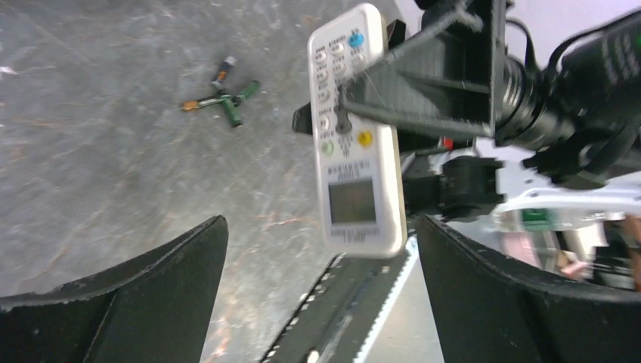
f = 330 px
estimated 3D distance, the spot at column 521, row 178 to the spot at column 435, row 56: 323 millimeters
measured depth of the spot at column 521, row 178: 416 millimeters
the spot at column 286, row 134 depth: 402 millimeters
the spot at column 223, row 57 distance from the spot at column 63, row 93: 155 millimeters
